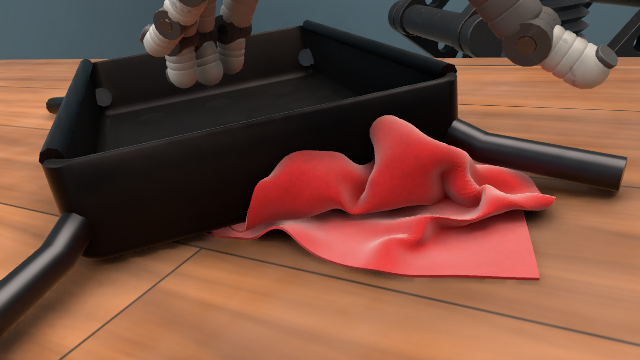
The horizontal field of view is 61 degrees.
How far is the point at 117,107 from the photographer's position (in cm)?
46.3

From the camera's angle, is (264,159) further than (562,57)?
Yes

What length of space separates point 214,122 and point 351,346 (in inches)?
10.30

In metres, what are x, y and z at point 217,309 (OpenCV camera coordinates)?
(-0.039, 0.049, 0.205)

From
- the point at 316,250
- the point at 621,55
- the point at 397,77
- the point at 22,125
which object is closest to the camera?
the point at 316,250

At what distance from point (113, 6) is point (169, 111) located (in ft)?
6.837

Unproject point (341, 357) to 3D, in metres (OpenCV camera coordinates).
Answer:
(0.007, 0.057, 0.174)

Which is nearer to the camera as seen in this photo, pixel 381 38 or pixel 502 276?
pixel 502 276

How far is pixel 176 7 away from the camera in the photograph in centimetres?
20.4

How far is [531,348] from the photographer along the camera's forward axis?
167 millimetres

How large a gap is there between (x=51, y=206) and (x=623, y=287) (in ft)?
0.952

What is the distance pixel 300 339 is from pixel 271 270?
0.046 metres

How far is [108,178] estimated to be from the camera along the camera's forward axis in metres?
0.229

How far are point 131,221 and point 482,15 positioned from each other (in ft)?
0.549

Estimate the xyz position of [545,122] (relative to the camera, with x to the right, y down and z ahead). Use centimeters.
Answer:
(14.1, -3.6, 33.8)

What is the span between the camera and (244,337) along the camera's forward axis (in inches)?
7.42

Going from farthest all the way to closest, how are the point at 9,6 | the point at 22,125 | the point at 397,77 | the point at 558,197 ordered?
the point at 9,6
the point at 22,125
the point at 397,77
the point at 558,197

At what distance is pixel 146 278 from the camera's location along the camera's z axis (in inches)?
9.09

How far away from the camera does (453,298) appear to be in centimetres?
19.4

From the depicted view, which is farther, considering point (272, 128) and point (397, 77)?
point (397, 77)

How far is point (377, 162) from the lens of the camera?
0.245 m

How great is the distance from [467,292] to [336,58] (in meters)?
0.277

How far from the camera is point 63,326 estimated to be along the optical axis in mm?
207
